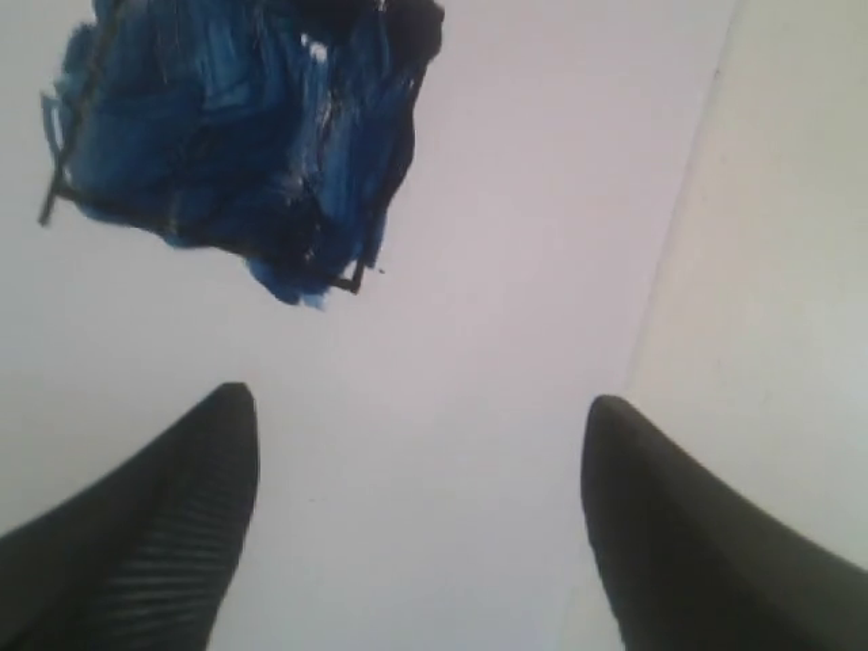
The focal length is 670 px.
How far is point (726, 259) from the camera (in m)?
0.20
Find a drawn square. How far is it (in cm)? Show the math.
Position in the image: (232, 136)
Edge pixels: (59, 76), (410, 164)
Apparent size = √((410 − 59)² + (164 − 76)²) = 362 px
Actual size ≈ 9.9 cm
Depth = focal length × actual size / apparent size = 670 × 9.9 / 362 = 18.3 cm
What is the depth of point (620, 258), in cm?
19.4
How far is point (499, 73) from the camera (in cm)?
19.6
